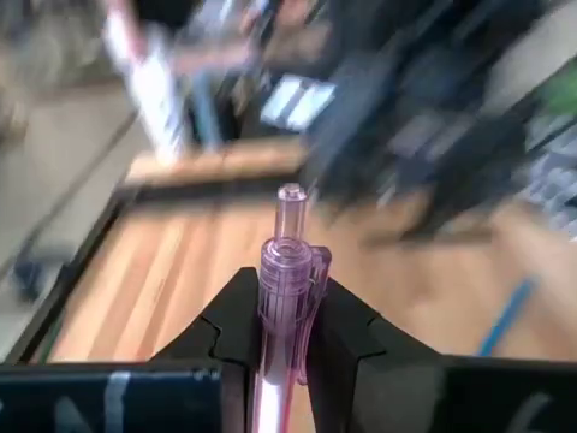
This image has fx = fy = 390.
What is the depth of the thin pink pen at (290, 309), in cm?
8.2
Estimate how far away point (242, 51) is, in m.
1.425
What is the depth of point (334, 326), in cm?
7.2
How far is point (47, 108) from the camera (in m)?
4.176
